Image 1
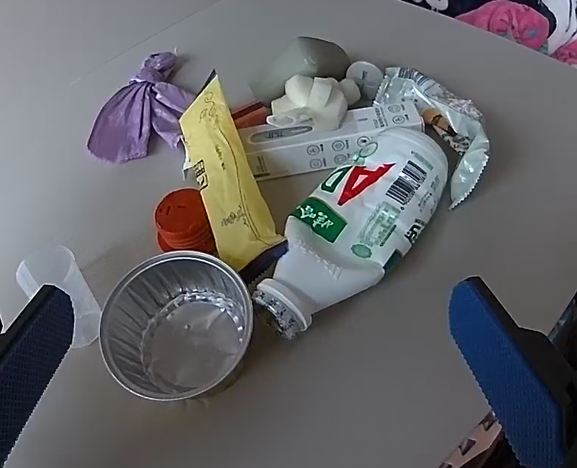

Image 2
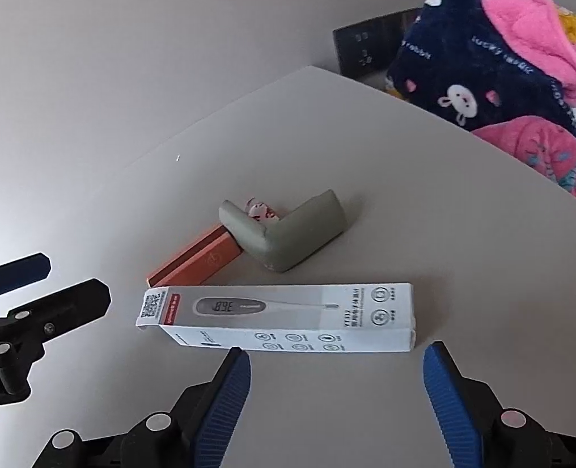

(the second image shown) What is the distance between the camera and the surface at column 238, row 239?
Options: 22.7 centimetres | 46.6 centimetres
22.7 centimetres
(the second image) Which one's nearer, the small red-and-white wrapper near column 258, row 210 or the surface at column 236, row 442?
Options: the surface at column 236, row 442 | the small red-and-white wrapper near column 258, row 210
the surface at column 236, row 442
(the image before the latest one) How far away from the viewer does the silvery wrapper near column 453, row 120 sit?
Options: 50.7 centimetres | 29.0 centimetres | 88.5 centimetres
29.0 centimetres
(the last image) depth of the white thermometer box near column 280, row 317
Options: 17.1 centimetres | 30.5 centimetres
17.1 centimetres
